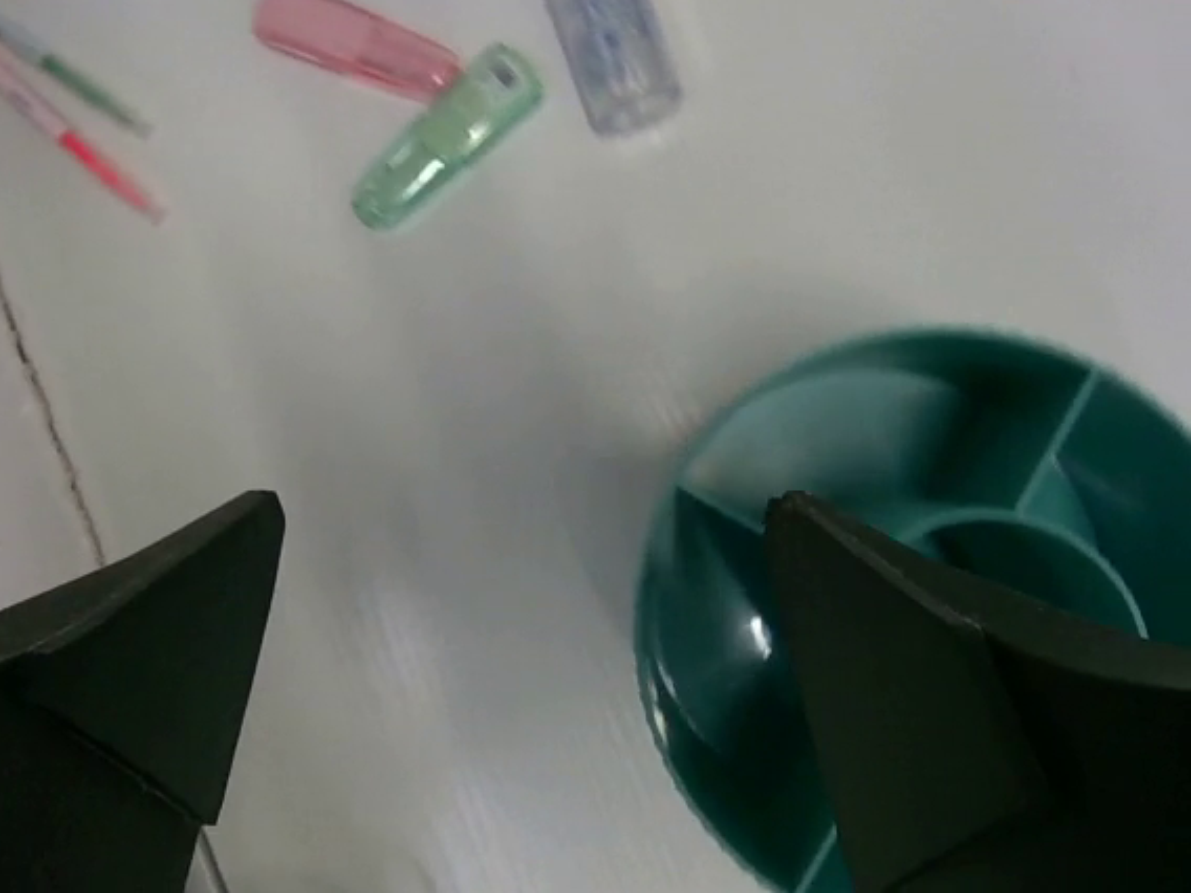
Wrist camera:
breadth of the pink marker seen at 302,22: 2.6 centimeters
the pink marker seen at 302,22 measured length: 8.5 centimeters
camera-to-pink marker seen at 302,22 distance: 32.0 centimeters
